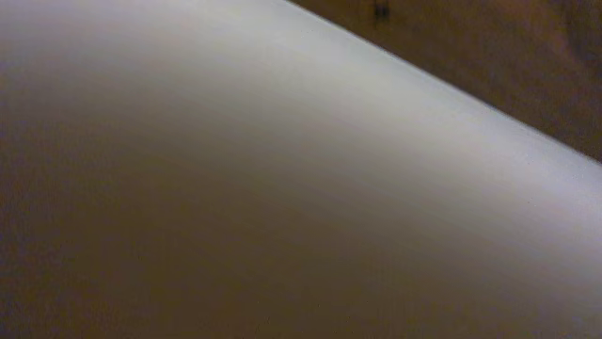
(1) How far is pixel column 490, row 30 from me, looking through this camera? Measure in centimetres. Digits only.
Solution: 8.7
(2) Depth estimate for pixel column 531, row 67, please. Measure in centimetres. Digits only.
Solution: 8.9
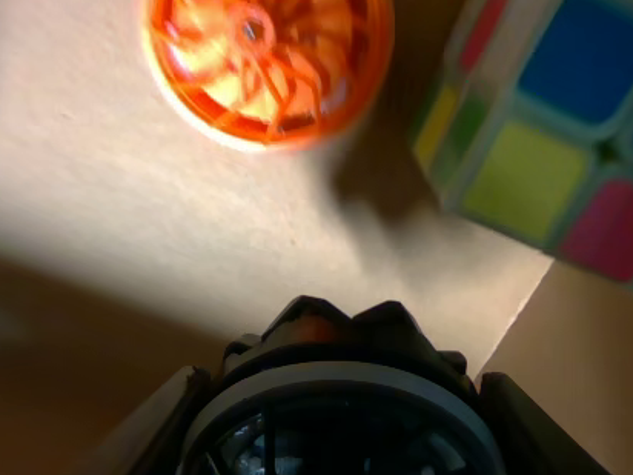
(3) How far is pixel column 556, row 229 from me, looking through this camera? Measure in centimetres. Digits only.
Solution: 7.9
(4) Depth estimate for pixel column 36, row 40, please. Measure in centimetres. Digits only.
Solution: 12.3
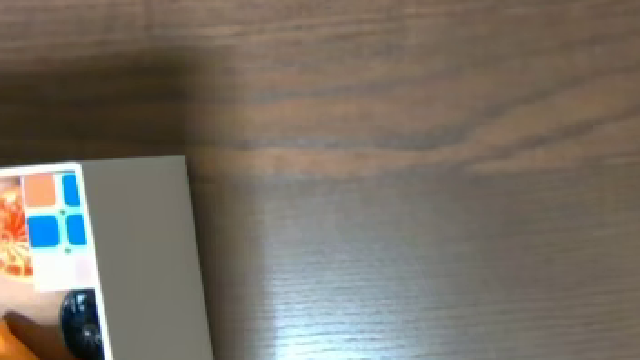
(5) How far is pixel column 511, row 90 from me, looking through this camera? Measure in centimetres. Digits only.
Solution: 30.9
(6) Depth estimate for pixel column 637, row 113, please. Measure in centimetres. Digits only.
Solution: 29.6
